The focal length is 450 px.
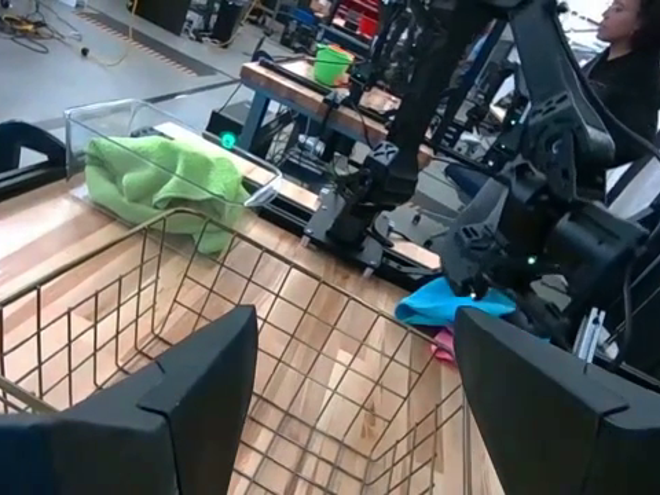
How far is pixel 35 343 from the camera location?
361 millimetres

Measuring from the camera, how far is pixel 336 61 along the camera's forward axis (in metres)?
1.934

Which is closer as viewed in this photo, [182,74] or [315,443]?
[315,443]

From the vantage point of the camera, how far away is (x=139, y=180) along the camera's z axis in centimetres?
51.1

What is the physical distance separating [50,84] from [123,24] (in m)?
2.259

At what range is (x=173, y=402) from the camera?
60mm

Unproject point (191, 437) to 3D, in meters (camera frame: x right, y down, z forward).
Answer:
(-0.020, 0.028, 0.064)

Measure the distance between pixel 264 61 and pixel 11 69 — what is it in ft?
6.787

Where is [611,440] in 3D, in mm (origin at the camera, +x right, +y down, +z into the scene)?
(37, 25, 59)

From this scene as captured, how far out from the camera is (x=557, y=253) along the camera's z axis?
436mm

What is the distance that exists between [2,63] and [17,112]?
69.3cm

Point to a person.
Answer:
(627, 62)

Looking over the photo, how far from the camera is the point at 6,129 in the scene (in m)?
0.538

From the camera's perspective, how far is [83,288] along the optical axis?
0.430 meters

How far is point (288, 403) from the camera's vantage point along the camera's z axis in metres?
0.419

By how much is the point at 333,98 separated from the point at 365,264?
3.763 feet

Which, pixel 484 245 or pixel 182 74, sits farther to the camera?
pixel 182 74

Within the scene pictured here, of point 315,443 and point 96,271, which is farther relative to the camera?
point 96,271
